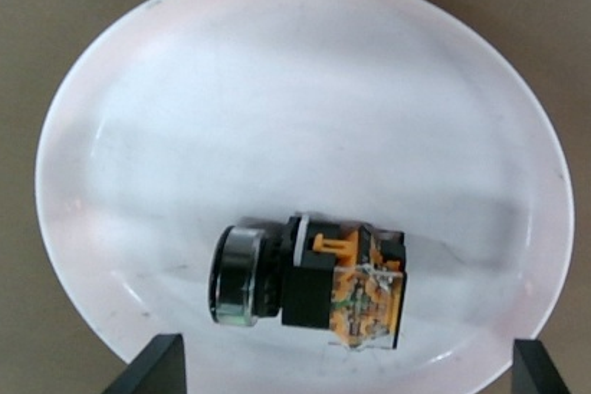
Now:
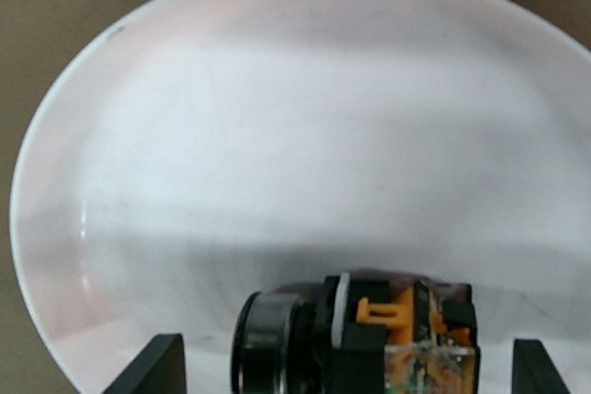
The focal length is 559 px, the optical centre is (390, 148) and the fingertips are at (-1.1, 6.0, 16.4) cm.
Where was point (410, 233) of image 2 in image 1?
[360, 186]
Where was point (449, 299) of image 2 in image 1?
[386, 241]
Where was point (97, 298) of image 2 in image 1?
[98, 220]
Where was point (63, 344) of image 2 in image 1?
[66, 264]
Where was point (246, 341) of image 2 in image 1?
[223, 261]
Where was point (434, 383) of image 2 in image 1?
[370, 300]
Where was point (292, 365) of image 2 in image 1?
[259, 281]
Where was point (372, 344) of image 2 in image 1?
[325, 265]
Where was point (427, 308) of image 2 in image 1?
[369, 245]
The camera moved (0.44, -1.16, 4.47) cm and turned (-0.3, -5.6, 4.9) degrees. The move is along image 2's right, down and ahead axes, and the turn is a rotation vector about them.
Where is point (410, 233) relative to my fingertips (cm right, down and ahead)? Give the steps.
Match in image 1: (360, 186)
Lens distortion: small
Without the rotation = (360, 186) rotated by (0.3, 5.6, -4.9) degrees = (418, 183)
Shift in y = 183 − 233 = -50 px
Pixels from centre = 183 − 148 = 35 px
Depth = (focal length × move down − pixels from centre × move ahead) / shift = (559 × (-1.16) − 35 × 4.47) / (-50) = (-648.44 − 156.45) / (-50) = -804.89 / (-50) = 16.1 cm
Right of the camera = (x − centre x) × depth / focal length = (410 − 390) × 16.1 / 559 = 0.6 cm
Down from the camera = (y − centre y) × depth / focal length = (233 − 148) × 16.1 / 559 = 2.4 cm
Offset = (right, down, depth) − fingertips = (0.6, 2.4, 16.1) − (-1.1, 6.0, 16.4) = (1.7, -3.6, -0.3) cm
Would closing now pinch that exact spot? no
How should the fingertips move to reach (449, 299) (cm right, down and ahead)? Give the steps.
Match in image 1: (386, 241)
Lens distortion: small
Without the rotation = (386, 241) rotated by (0.3, 5.6, -4.9) degrees = (449, 236)
Shift in y = 236 − 299 = -63 px
Pixels from centre = 236 − 148 = 88 px
Depth = (focal length × move down − pixels from centre × move ahead) / shift = (559 × (-1.16) − 88 × 4.47) / (-63) = (-648.44 − 393.36) / (-63) = -1041.8 / (-63) = 16.5 cm
Right of the camera = (x − centre x) × depth / focal length = (449 − 390) × 16.5 / 559 = 1.7 cm
Down from the camera = (y − centre y) × depth / focal length = (299 − 148) × 16.5 / 559 = 4.5 cm
Offset = (right, down, depth) − fingertips = (1.7, 4.5, 16.5) − (-1.1, 6.0, 16.4) = (2.8, -1.5, 0.1) cm
Would closing now pinch that exact spot? maybe
